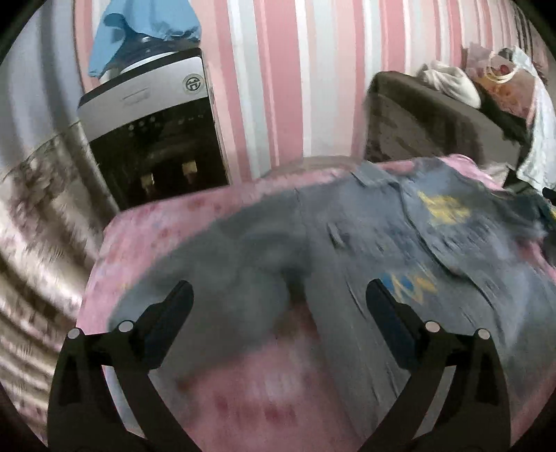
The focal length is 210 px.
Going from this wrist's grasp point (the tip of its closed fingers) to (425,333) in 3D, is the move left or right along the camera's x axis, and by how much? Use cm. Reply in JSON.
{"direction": "right", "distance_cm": 5.8}

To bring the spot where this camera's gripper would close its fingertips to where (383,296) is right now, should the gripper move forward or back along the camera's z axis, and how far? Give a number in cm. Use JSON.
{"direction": "back", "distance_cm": 4.1}

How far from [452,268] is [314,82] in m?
0.796

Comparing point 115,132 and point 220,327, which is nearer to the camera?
point 220,327

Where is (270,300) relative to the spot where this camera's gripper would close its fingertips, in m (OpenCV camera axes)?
(-0.008, 0.054, 0.103)

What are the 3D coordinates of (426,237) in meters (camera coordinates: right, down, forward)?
(0.219, 0.022, 0.261)

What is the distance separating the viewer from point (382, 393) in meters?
0.134

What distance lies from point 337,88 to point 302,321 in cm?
87.2

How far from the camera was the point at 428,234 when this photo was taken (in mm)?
263

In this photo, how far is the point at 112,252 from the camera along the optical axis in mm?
311

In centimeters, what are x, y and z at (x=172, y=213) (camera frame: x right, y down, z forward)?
(-20.2, -1.8, 38.0)

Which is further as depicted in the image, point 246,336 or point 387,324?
point 246,336

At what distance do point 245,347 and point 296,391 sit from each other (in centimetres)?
7.3

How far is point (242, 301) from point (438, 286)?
24.4 centimetres

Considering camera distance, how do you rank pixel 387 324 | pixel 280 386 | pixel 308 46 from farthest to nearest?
pixel 308 46
pixel 280 386
pixel 387 324

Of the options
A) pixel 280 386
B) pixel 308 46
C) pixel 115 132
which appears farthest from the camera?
pixel 308 46

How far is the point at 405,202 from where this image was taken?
0.307m

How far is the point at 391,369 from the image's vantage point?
0.149m

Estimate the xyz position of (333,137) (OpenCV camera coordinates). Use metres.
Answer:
(0.254, -0.387, 0.898)

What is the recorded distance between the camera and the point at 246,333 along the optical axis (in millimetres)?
212

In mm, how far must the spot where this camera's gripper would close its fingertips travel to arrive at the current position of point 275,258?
130

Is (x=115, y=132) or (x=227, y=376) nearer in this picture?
(x=227, y=376)

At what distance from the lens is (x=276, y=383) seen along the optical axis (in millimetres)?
170

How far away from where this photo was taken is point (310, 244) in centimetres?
26.8

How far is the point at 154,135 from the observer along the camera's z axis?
43.3cm

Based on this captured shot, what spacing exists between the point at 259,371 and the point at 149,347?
162 millimetres

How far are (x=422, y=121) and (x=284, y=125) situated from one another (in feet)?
1.766
